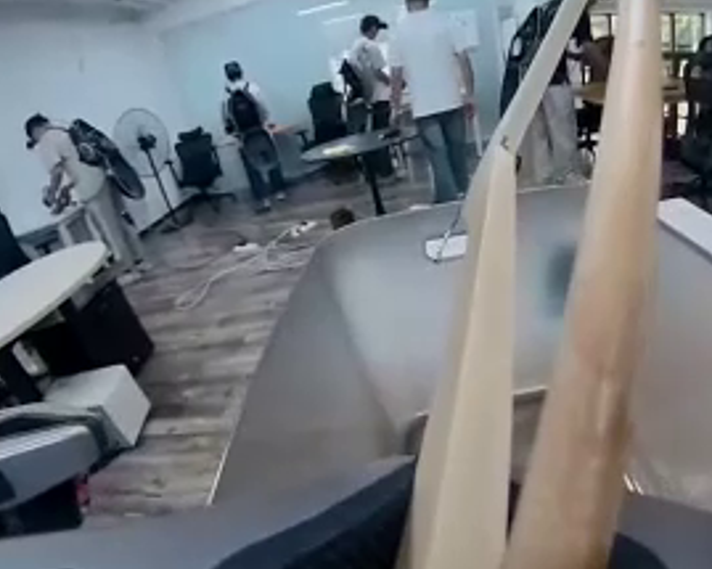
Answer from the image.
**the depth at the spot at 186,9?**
5.31 metres.

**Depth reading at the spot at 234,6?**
5.23 metres.

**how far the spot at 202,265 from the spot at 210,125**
3.48 metres.

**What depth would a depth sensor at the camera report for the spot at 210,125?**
6.18 metres.

